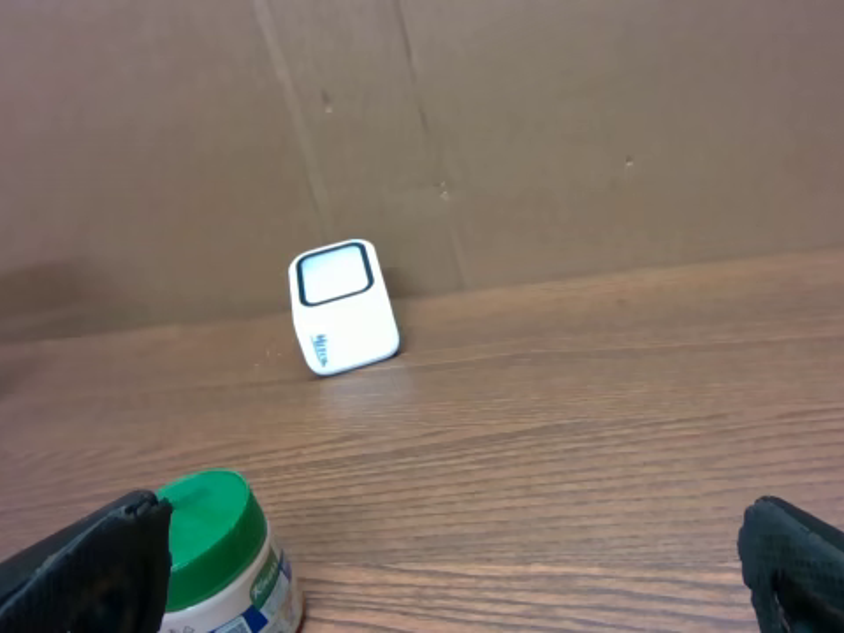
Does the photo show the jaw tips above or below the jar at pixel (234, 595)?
In the photo, the jaw tips are above the jar at pixel (234, 595).
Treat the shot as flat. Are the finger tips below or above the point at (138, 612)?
In the shot, the finger tips are above the point at (138, 612).
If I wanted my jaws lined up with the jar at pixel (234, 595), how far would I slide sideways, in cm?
My estimate is 10.7 cm left.
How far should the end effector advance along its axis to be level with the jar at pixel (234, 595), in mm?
107 mm from the fingertips.
